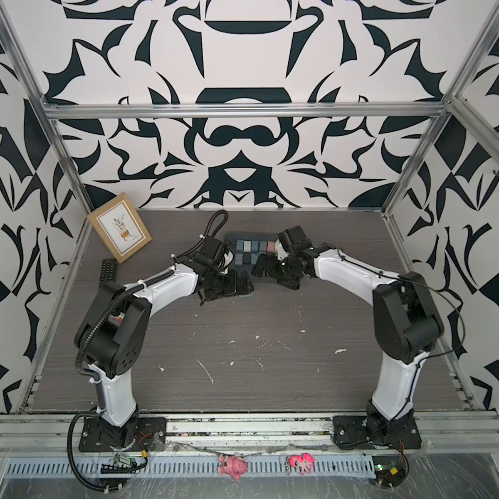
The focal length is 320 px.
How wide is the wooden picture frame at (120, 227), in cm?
13.4
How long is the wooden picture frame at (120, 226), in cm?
19.4
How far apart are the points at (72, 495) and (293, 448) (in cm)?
50.0
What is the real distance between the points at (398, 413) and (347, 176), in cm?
81.6
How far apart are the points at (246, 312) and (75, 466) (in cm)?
55.4
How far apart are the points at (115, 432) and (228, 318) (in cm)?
41.9
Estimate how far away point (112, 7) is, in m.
0.751
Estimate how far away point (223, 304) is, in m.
0.975
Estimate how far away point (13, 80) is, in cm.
83.9
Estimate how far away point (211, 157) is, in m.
1.087
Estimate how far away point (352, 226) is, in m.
1.220
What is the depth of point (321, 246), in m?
0.728
